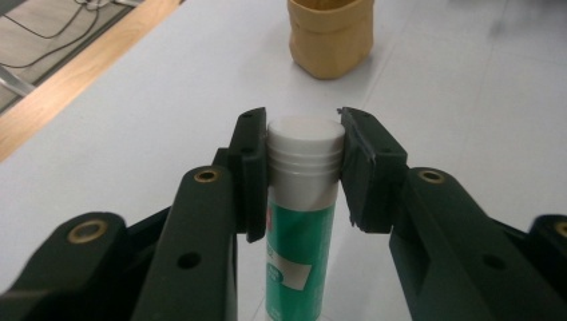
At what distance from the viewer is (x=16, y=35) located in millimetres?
1597

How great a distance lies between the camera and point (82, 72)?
1.265ft

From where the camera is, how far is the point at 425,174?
0.081 metres

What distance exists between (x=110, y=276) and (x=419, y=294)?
0.223 ft

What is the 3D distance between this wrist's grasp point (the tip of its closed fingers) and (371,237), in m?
0.137

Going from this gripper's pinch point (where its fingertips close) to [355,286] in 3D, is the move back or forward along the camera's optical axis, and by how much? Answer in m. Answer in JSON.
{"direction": "forward", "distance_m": 0.090}

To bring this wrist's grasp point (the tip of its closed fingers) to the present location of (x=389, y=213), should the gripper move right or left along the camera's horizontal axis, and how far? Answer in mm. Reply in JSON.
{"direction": "right", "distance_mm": 27}

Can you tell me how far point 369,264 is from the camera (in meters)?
0.205

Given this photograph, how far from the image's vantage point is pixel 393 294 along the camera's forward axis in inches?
7.58

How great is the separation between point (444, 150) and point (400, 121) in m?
0.045

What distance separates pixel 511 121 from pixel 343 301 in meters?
0.215

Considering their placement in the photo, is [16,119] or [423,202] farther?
[16,119]

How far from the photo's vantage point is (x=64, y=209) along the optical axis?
255mm

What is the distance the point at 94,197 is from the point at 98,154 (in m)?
0.049

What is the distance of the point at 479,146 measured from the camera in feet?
0.798

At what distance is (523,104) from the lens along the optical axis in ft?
0.856

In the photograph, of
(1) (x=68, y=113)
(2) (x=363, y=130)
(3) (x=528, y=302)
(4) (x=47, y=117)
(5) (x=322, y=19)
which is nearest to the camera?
(3) (x=528, y=302)

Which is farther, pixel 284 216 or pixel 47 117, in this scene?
pixel 47 117

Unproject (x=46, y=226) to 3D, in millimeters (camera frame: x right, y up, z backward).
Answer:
(-205, -57, -248)

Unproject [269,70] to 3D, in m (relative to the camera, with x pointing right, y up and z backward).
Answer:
(-0.016, 0.100, -0.320)

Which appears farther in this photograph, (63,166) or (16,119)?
(16,119)

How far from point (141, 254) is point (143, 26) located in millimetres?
457

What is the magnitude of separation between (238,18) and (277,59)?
10.2 centimetres

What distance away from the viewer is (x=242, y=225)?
0.088 meters

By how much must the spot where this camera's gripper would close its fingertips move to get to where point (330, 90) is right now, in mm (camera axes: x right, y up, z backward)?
(43, 67, -186)

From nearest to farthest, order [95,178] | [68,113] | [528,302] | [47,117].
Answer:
1. [528,302]
2. [95,178]
3. [68,113]
4. [47,117]

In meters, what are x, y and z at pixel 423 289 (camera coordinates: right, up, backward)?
(0.032, -0.030, -0.066)
